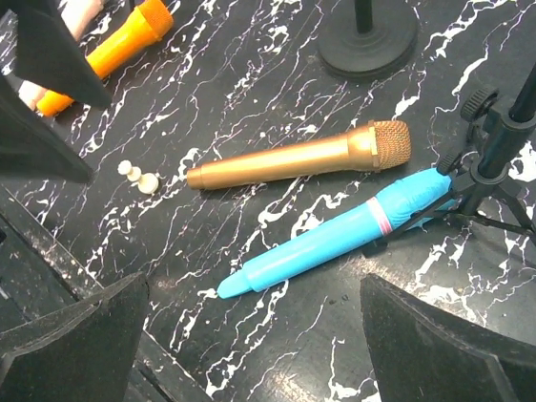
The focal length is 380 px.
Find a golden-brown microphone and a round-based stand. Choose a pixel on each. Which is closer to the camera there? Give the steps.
Golden-brown microphone: pixel (377, 145), depth ≈ 33.7 cm
Round-based stand: pixel (371, 54), depth ≈ 39.9 cm
Comparison: 33.7 < 39.9
Closer to the camera: golden-brown microphone
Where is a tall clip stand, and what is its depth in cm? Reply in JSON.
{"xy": [502, 121], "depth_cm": 19.3}
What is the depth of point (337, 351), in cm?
34.2
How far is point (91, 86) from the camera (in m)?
0.313
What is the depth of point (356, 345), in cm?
33.8
